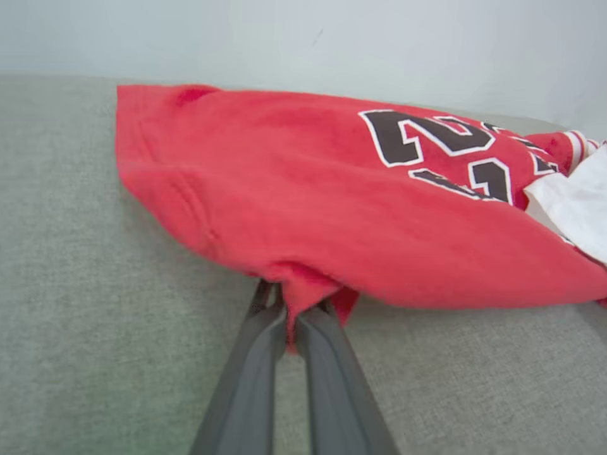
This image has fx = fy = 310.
<question>Tell me how much more distant pixel (595, 28) is than pixel (210, 141).
(A) 652 mm
(B) 942 mm
(C) 451 mm
(D) 1362 mm</question>
<answer>(C) 451 mm</answer>
<question>Quick one: depth of pixel (561, 48)?
(A) 3128 mm
(B) 1075 mm
(C) 1834 mm
(D) 631 mm</question>
<answer>(D) 631 mm</answer>
<question>How far into the scene is pixel (508, 392), counting from the camera?
(A) 512 mm
(B) 333 mm
(C) 140 mm
(D) 216 mm</question>
<answer>(C) 140 mm</answer>
<question>What's the z-distance of pixel (300, 177) from the camera?
(A) 74 mm
(B) 149 mm
(C) 36 mm</question>
<answer>(B) 149 mm</answer>
<question>Of pixel (480, 395) and pixel (163, 342), which one is farther from the camera?
(A) pixel (163, 342)
(B) pixel (480, 395)</question>
<answer>(B) pixel (480, 395)</answer>
<question>Could you tell me how far apart pixel (300, 177) and pixel (595, 28) really are?
(A) 841 mm
(B) 453 mm</question>
<answer>(A) 841 mm</answer>
